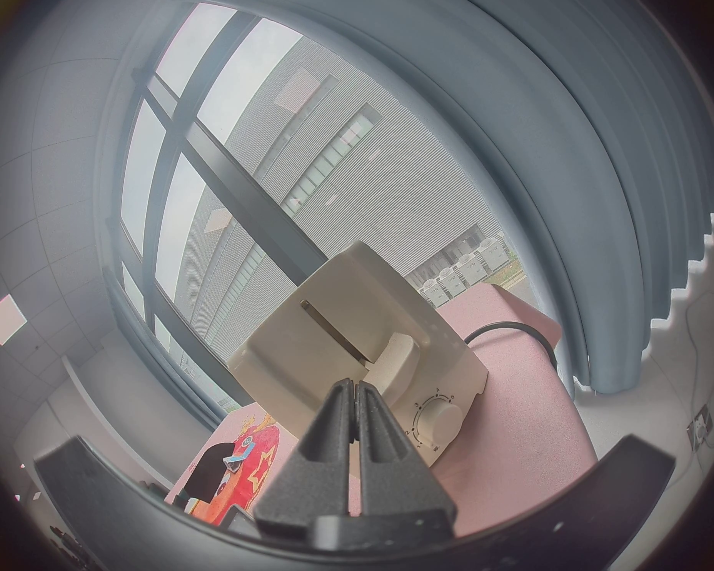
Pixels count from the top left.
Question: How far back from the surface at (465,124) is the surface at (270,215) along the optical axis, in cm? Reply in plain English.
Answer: Looks like 36.5cm.

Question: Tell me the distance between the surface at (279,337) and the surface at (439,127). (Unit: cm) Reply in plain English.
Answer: Estimated: 40.6cm.

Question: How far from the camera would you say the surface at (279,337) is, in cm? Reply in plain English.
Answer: Maybe 10.1cm.

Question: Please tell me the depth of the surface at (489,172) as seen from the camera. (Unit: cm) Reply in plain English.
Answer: 29.7cm from the camera.

